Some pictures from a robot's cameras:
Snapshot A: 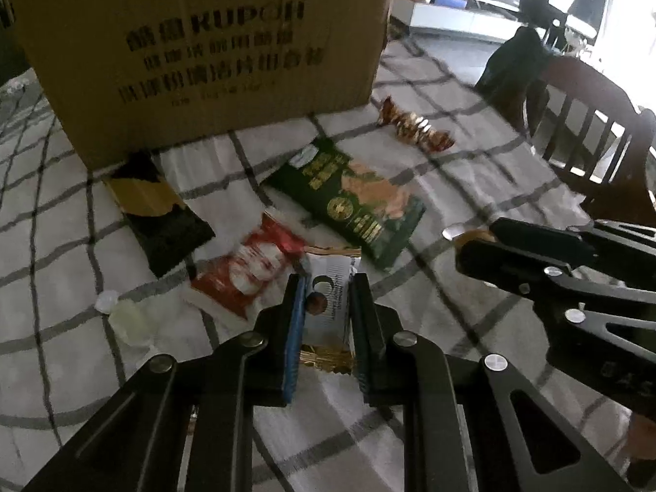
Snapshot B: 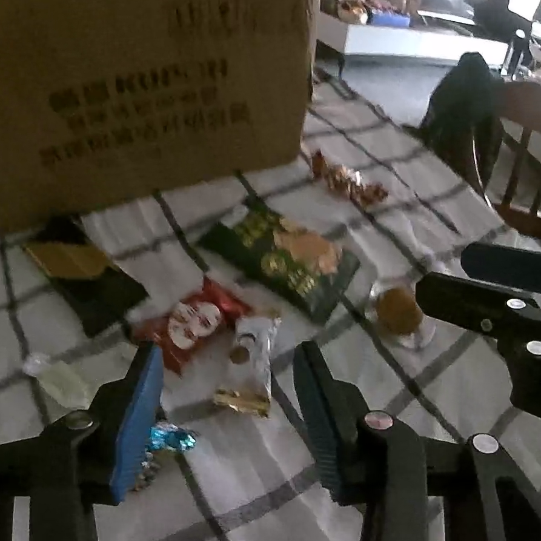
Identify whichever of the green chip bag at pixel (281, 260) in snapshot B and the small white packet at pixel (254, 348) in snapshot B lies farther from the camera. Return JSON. {"result": "green chip bag"}
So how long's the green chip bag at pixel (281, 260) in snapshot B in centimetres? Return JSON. {"result_cm": 8.3}
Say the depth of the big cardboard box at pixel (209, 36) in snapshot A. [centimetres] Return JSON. {"result_cm": 13.8}
